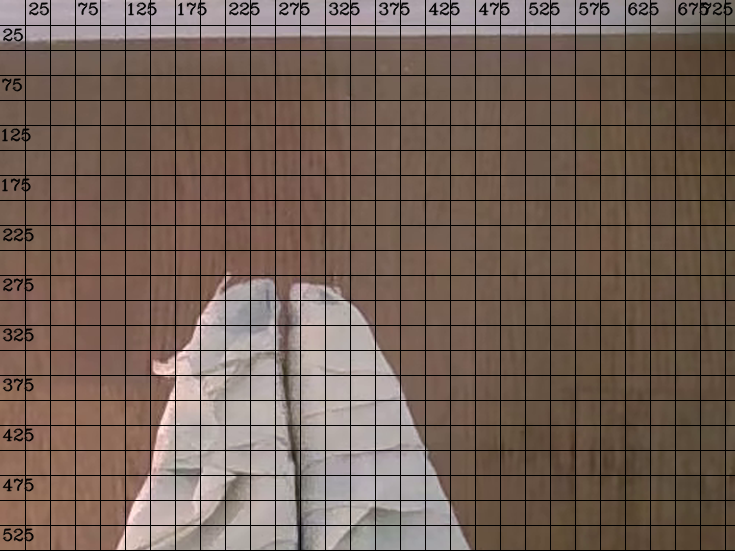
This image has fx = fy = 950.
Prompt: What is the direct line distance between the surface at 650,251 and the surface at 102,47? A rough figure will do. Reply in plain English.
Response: roughly 37 centimeters

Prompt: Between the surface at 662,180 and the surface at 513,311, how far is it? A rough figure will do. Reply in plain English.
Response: About 12 centimeters.

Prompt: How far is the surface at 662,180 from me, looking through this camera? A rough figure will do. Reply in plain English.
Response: Roughly 63 centimeters from the viewpoint.

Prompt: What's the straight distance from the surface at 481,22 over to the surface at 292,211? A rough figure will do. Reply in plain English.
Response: Roughly 16 centimeters in a straight line.

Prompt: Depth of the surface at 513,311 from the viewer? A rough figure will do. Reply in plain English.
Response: Estimated at 61 centimeters.

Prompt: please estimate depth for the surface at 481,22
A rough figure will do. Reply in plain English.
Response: It's 62 centimeters away.

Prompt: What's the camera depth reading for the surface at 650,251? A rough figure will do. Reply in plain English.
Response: The camera is 63 centimeters from the surface at 650,251.

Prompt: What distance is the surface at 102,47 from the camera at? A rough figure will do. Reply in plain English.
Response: Depth: 61 centimeters.

